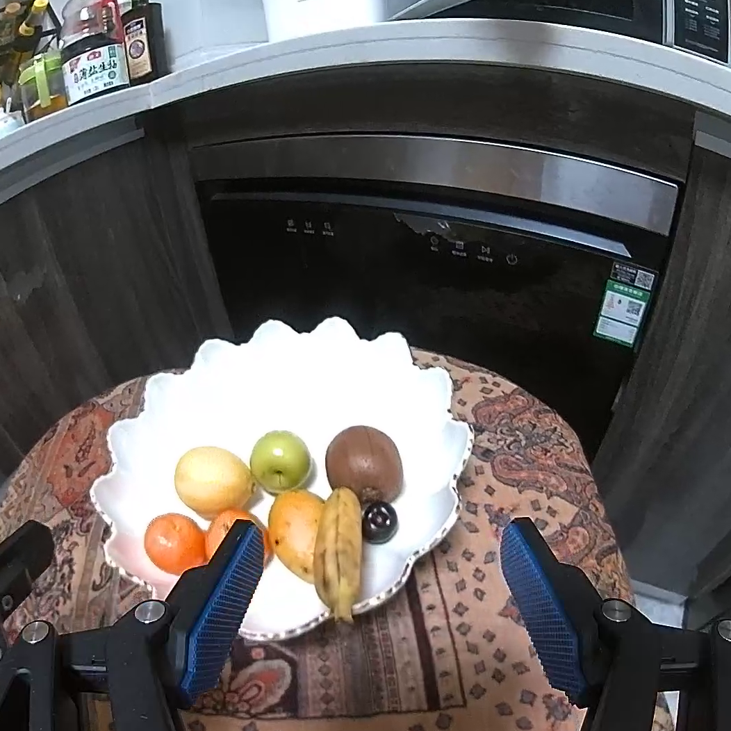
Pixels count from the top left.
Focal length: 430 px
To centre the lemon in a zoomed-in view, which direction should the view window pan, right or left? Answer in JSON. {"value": "left"}
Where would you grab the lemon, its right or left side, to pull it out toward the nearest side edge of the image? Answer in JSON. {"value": "left"}
